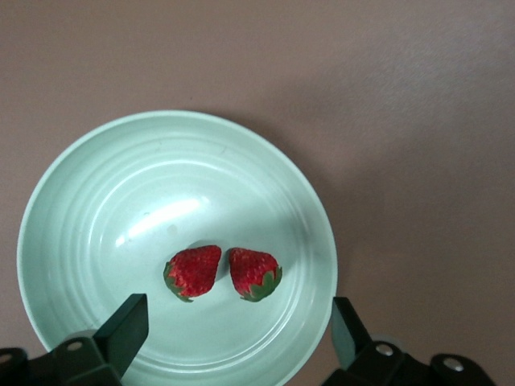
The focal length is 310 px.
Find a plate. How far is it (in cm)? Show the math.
Position in the image: (48, 241)
Opposite edges: (18, 248), (335, 248)
Apparent size = 335 - 18 = 317 px
True size ≈ 19.5 cm
Distance from the camera = focal length × true size / apparent size = 310 × 19.5 / 317 = 19.1 cm
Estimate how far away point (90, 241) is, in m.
0.212
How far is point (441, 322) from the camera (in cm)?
22.1
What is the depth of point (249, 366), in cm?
21.4
